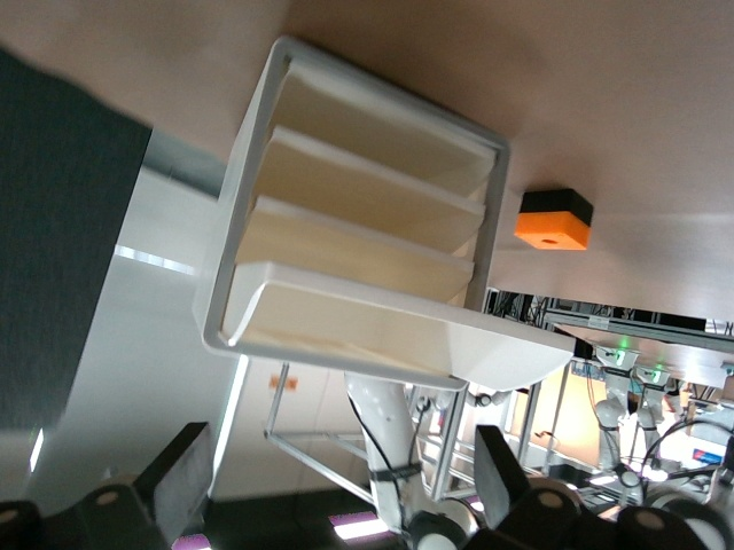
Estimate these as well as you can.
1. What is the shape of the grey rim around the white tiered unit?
The grey rim is rectangular with rounded corners.
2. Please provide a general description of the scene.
The photo, which appears to be upside down, shows a white tiered unit with a grey rim and a small orange and black block on a pale tabletop. Dark gripper fingers are visible at the edge of the view. In the background there are white robot arms, metal framing, cables and bright lights.
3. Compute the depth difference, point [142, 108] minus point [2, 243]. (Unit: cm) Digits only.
-144.2
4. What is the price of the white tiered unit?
The price of the white tiered unit cannot be determined from the photo.
